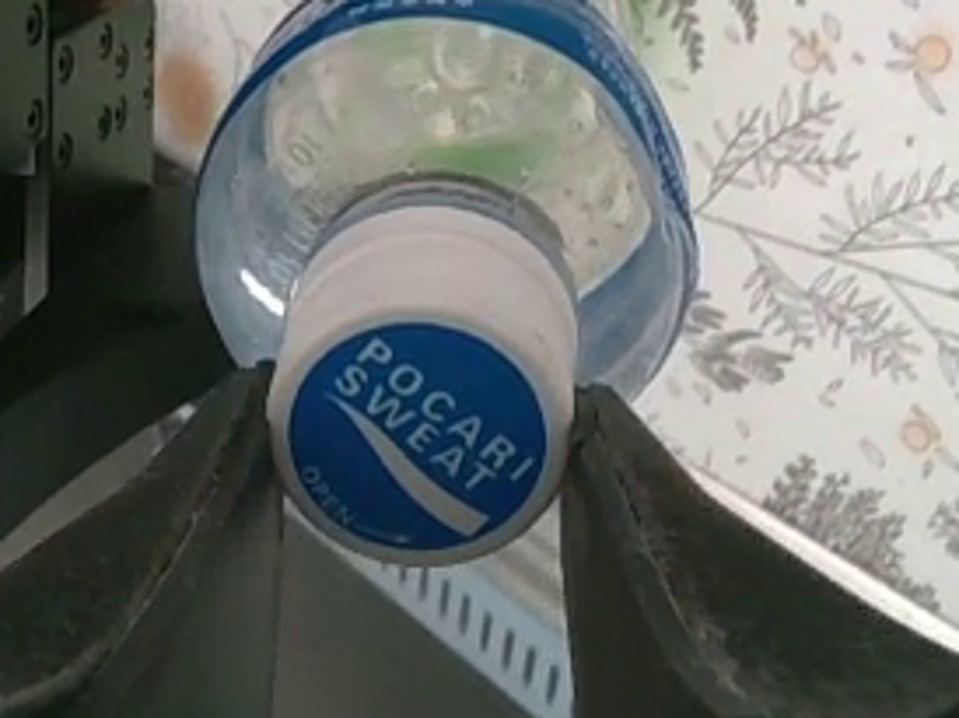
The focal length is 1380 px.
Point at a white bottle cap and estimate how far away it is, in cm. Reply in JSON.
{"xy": [425, 369], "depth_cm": 12.5}
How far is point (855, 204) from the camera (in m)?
0.344
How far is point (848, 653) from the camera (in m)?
0.075
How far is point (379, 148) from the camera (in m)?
0.163
